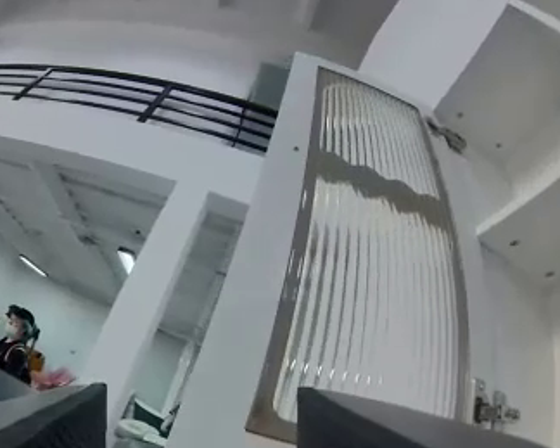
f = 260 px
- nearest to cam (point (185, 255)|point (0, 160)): point (185, 255)
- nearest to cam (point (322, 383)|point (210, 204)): point (322, 383)
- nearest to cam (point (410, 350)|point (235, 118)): point (410, 350)
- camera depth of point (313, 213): 0.27 metres
